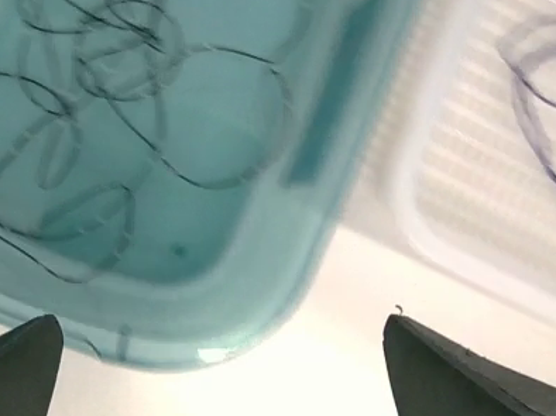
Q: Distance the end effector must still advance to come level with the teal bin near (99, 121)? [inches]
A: 8.0
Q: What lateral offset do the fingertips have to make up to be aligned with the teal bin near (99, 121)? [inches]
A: left 3.1
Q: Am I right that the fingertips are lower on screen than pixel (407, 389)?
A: no
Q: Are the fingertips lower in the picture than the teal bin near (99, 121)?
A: yes
